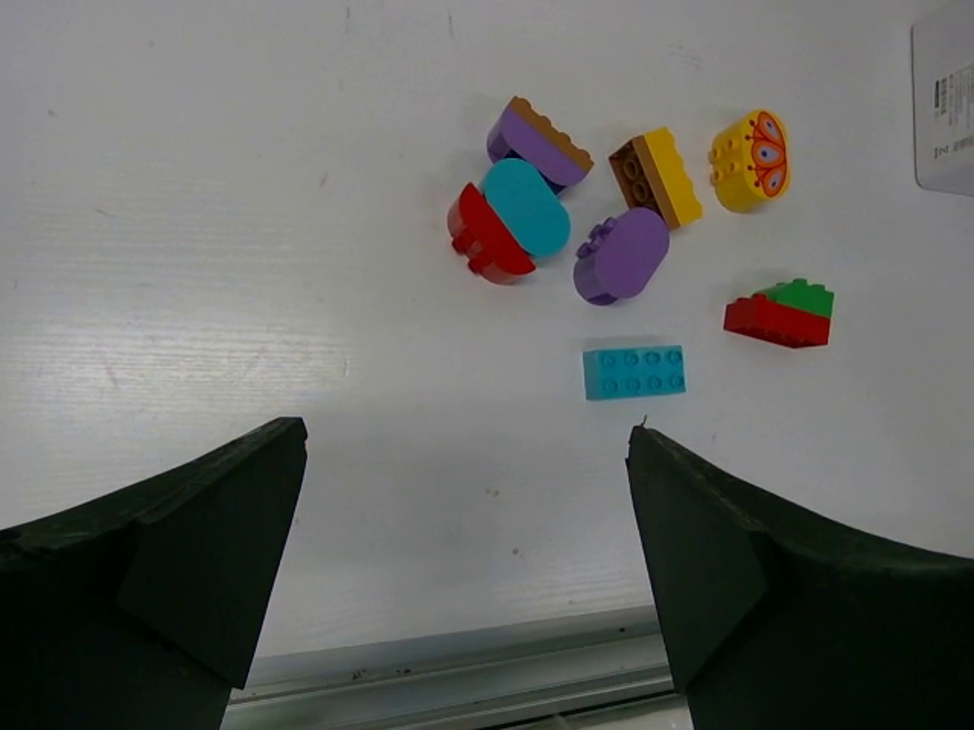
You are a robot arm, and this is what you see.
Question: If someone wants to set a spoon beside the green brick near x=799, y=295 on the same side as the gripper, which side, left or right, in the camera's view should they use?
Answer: Left.

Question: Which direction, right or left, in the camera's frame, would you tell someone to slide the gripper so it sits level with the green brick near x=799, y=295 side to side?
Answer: Right.

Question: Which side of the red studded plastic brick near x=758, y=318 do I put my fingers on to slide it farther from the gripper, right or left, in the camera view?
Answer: Left.

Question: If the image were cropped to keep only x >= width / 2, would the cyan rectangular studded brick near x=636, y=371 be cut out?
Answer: No.

